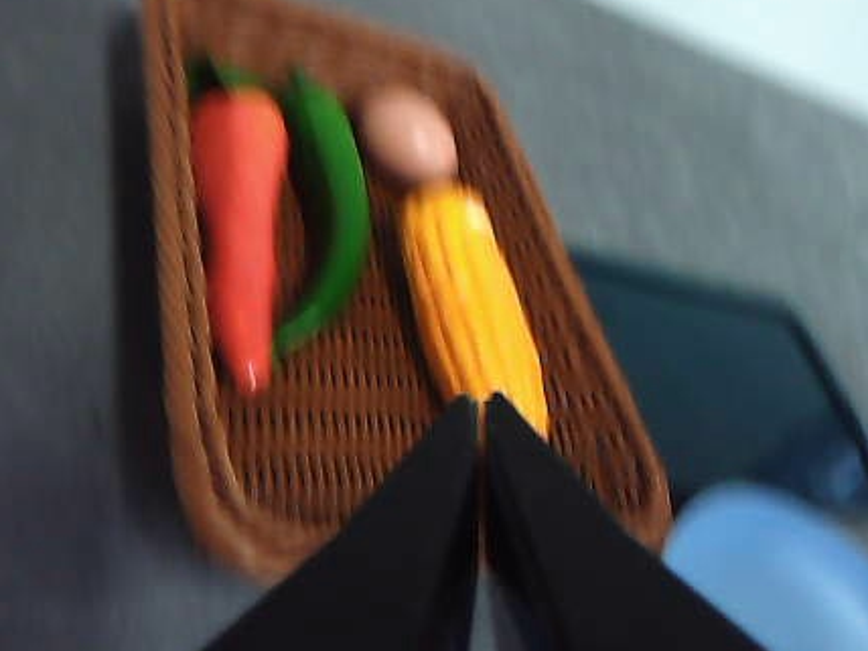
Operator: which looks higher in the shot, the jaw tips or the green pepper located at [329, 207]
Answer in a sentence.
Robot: The green pepper located at [329, 207] is higher in the shot.
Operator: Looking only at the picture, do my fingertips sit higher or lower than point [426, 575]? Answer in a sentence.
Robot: The fingertips are higher in the picture.
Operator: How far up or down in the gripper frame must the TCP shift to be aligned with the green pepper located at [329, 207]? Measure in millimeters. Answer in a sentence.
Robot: The up/down move of the end effector in its own frame that lines it up with the green pepper located at [329, 207] is 79 mm down.
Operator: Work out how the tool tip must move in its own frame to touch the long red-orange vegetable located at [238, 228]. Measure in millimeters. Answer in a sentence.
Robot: In the end effector's own frame, reaching the long red-orange vegetable located at [238, 228] takes a move of 98 mm to the left, 68 mm down and 233 mm forward.
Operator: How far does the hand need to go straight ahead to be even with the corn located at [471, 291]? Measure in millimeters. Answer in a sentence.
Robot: Moving straight along its axis, the tool tip reaches the level of the corn located at [471, 291] after 254 mm.
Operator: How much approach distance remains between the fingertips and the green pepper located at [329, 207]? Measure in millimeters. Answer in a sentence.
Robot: In the gripper's forward direction, the gap from the tips to the green pepper located at [329, 207] measures 282 mm.
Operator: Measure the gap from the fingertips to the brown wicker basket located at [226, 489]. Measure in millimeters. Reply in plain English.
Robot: Straight-line range from the fingertips to the brown wicker basket located at [226, 489]: 165 mm.
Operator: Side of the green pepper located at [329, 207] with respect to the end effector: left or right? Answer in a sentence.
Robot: Relative to the end effector, the green pepper located at [329, 207] falls on the left.
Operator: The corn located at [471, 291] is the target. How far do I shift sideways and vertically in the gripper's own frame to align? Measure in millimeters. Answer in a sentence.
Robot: The in-plane displacement from the gripper axis to the corn located at [471, 291] amounts to 6 mm to the left and 106 mm down.
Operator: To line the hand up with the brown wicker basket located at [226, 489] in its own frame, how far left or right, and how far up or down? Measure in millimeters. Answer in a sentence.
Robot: The alignment correction needed for the brown wicker basket located at [226, 489] in the tool frame is 73 mm to the left and 98 mm down.
